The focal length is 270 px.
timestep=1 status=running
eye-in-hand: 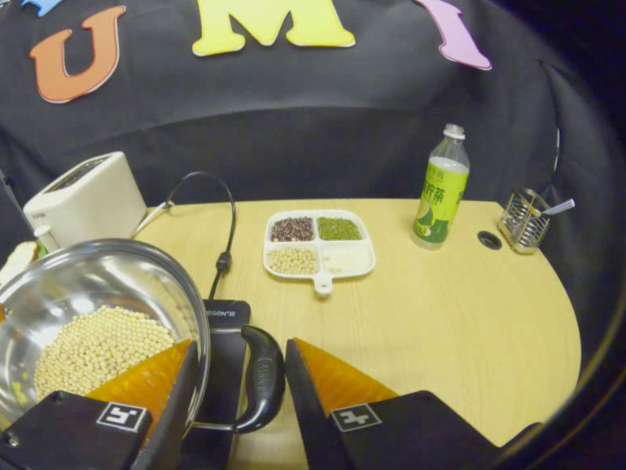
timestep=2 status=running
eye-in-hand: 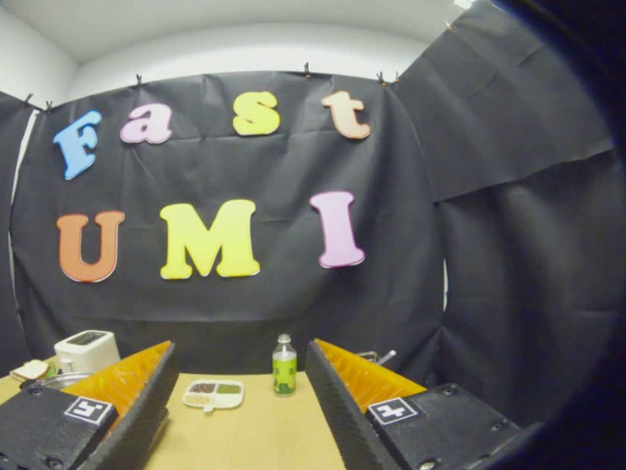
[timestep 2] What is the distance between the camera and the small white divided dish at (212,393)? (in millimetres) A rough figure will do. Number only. 539
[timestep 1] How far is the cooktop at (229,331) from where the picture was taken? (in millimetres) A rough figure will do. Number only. 209
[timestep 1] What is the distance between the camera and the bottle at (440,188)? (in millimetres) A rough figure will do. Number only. 352
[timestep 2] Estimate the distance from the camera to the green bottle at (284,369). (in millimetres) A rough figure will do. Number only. 572
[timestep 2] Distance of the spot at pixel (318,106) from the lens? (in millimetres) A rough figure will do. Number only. 1098
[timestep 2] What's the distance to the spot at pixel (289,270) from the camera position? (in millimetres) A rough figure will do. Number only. 916
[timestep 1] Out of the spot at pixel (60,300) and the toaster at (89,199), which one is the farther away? toaster at (89,199)
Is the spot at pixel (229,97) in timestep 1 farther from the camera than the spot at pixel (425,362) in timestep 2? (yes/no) No
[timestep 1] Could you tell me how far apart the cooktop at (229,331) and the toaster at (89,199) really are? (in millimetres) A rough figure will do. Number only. 303
